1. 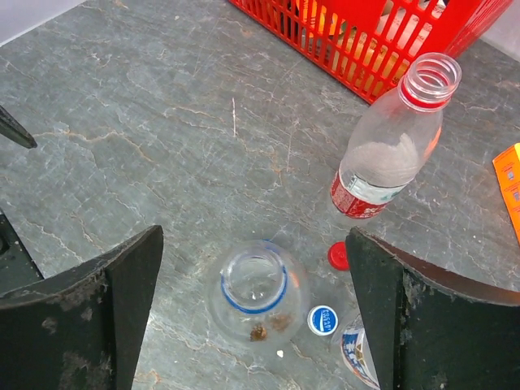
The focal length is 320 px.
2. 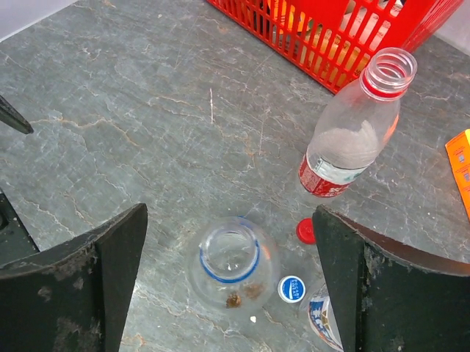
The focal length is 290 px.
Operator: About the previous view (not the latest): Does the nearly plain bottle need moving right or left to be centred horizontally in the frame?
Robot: Left.
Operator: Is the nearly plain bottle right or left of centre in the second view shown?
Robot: Right.
